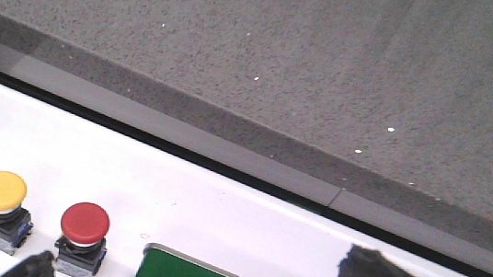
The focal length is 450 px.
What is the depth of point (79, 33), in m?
0.473
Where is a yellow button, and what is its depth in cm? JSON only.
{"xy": [1, 190], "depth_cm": 35.9}
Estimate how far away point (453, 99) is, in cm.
58.8
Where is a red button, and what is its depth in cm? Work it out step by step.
Position in the image: (85, 221)
Endpoints: (61, 223), (108, 223)
Apparent span = 108 - 61 = 47 px
Actual span: about 3.7 cm
Distance from the camera = focal length * actual span / apparent span = 450 * 3.7 / 47 = 35.4 cm
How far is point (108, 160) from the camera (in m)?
0.499
